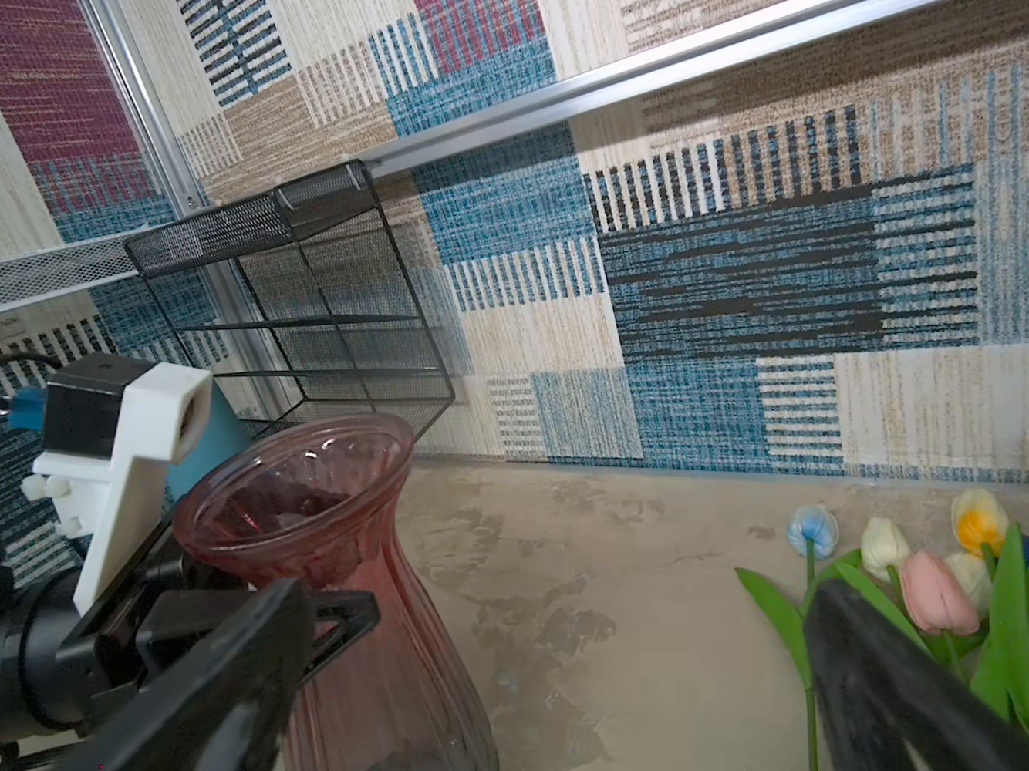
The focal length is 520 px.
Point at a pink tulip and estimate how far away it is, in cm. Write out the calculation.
Pixel: (939, 607)
Opposite edges: (909, 614), (958, 583)
Apparent size = √((958 − 909)² + (614 − 583)²) = 58 px
Actual size ≈ 3.4 cm
Distance from the camera = focal length × actual size / apparent size = 520 × 3.4 / 58 = 30.5 cm
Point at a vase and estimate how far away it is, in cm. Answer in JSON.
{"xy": [374, 723], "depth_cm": 24.5}
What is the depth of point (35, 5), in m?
0.674
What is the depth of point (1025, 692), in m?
0.268
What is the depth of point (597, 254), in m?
0.562
